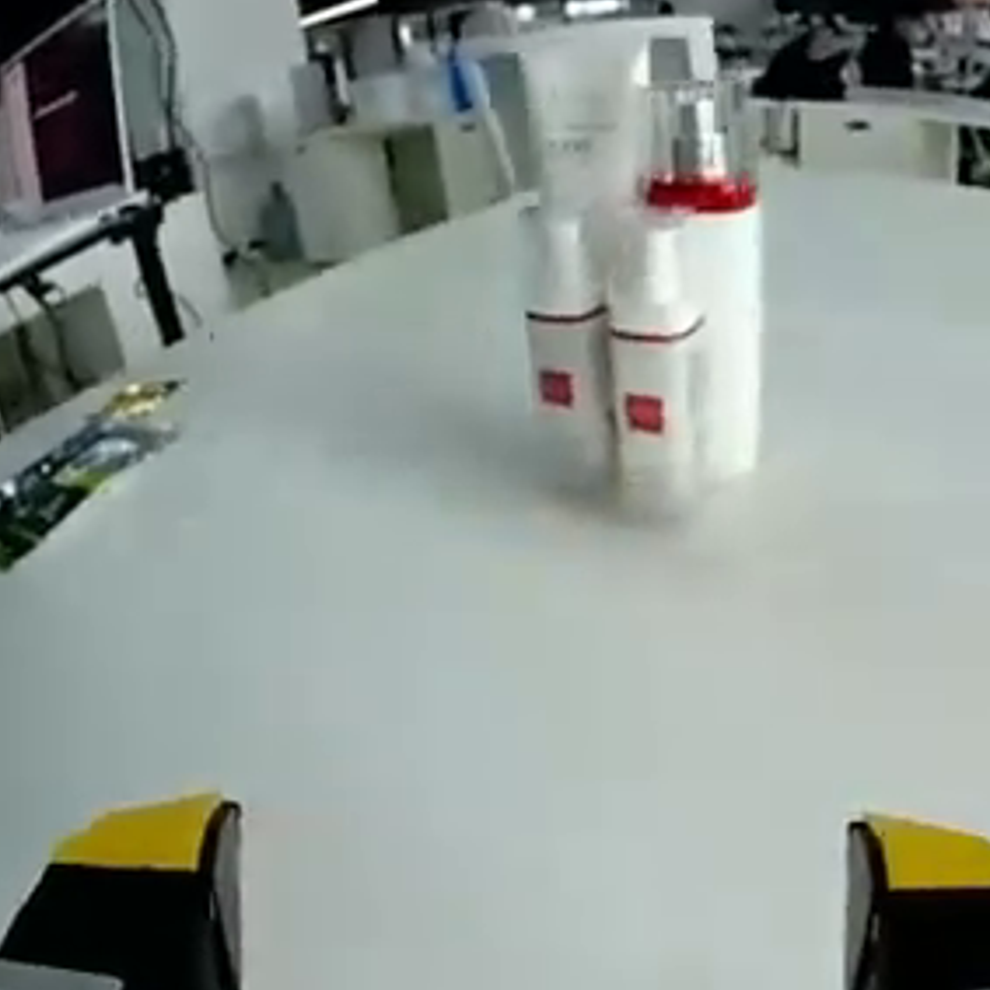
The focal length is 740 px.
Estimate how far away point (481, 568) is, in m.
0.28
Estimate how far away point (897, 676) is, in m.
0.20
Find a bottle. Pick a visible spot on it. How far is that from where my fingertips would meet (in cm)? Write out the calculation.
Where the fingertips would meet: pixel (598, 785), depth: about 12.8 cm
Bottle: pixel (571, 376), depth: about 27.8 cm
Forward = object depth - fingertip depth = 27.8 - 12.8 = 15.0 cm
Right of the fingertips: about 0.2 cm
Down from the fingertips: about -9.6 cm
Total distance = sqrt(forward^2 + right^2 + down^2) = sqrt(15.0^2 + 0.2^2 + (-9.6)^2) = 17.8 cm
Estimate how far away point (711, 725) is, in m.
0.20
